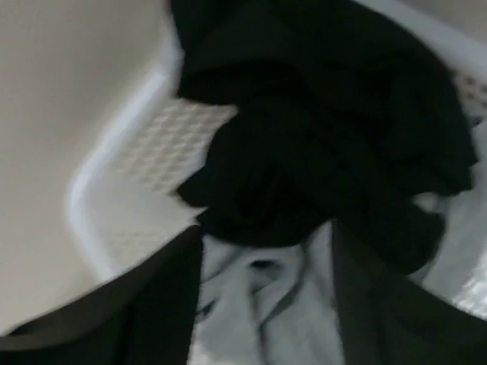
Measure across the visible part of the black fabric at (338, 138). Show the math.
Actual size: about 17.5 cm
Endpoints: (182, 70), (459, 191)
Size in the image = sqrt((459 - 182)^2 + (191 - 70)^2) = 302 px
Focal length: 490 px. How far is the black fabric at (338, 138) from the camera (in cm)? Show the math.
Distance = focal length * actual size / size in the image = 490 * 17.5 / 302 = 28.4 cm
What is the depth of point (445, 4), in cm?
25.0
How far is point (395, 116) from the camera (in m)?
0.28
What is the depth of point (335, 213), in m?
0.30
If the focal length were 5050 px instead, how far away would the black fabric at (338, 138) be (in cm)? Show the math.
Distance = focal length * actual size / size in the image = 5050 * 17.5 / 302 = 292.6 cm
